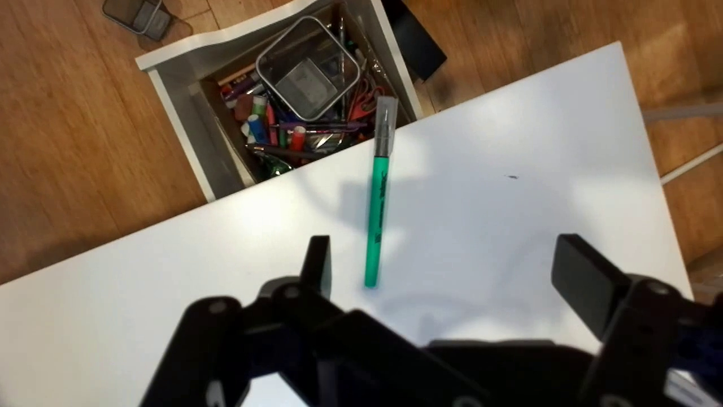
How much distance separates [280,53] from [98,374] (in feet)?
1.442

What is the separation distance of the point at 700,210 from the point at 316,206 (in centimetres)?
121.4

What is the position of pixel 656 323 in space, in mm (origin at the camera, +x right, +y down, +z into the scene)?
(66, 26, 94)

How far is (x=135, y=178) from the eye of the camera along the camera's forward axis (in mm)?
982

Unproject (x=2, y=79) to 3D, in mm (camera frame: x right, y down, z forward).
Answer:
(-813, -284, 934)

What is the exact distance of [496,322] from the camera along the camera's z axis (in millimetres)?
315

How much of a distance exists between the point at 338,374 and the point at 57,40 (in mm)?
1157

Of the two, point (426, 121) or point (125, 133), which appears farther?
point (125, 133)

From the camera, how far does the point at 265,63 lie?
0.571 meters

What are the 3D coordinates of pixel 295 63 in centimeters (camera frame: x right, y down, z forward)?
(-9.7, -20.4, 59.0)

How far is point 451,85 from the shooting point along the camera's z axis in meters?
1.039

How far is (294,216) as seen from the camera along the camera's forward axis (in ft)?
0.973

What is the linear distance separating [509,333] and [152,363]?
0.265m

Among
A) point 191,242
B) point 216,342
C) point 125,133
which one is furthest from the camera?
point 125,133

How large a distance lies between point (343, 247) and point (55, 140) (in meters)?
0.976

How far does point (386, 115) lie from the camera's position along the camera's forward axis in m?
0.284

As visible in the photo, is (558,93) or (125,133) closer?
(558,93)

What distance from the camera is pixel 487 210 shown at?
306mm

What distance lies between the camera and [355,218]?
0.300m

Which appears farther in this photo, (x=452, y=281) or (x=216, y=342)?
(x=452, y=281)

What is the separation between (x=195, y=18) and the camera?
3.132ft

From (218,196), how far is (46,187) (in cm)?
66.6

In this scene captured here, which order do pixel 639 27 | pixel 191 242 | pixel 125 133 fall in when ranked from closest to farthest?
pixel 191 242 < pixel 125 133 < pixel 639 27
